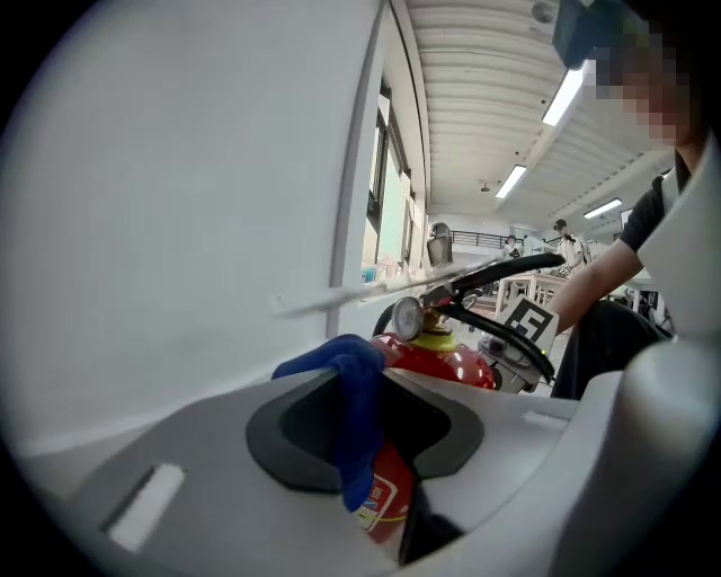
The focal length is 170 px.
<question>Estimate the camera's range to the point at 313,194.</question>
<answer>It's 23.8 centimeters away.</answer>
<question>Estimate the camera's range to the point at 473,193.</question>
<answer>It's 353.5 centimeters away.</answer>
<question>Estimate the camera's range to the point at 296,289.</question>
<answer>It's 23.5 centimeters away.</answer>
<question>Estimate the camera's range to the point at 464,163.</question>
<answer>It's 263.6 centimeters away.</answer>
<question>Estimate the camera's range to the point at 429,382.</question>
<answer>It's 7.6 centimeters away.</answer>
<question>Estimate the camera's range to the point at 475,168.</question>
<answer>It's 266.2 centimeters away.</answer>
